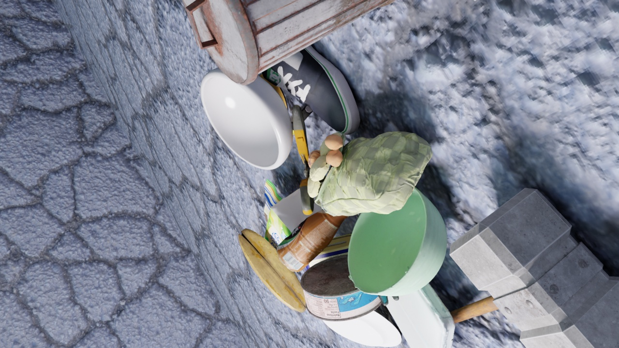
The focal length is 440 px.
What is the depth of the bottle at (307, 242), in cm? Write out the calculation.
Edge pixels: (289, 270), (346, 216)
True size across the line of sight ≈ 13.0 cm
Size in the image = √((346 - 289)² + (270 - 216)²) = 79 px
Depth = focal length · true size / size in the image = 440 · 13.0 / 79 = 72.4 cm
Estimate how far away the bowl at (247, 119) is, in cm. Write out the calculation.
Edge pixels: (258, 76), (258, 168)
True size across the line of sight ≈ 14.3 cm
Size in the image = 168 - 76 = 92 px
Depth = focal length · true size / size in the image = 440 · 14.3 / 92 = 68.4 cm
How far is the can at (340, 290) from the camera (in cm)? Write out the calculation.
Edge pixels: (315, 263), (356, 317)
True size across the line of sight ≈ 10.8 cm
Size in the image = √((356 - 315)² + (317 - 263)²) = 68 px
Depth = focal length · true size / size in the image = 440 · 10.8 / 68 = 69.9 cm
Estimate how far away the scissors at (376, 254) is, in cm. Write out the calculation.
Edge pixels: (379, 214), (379, 295)
True size across the line of sight ≈ 12.1 cm
Size in the image = 295 - 214 = 81 px
Depth = focal length · true size / size in the image = 440 · 12.1 / 81 = 65.7 cm
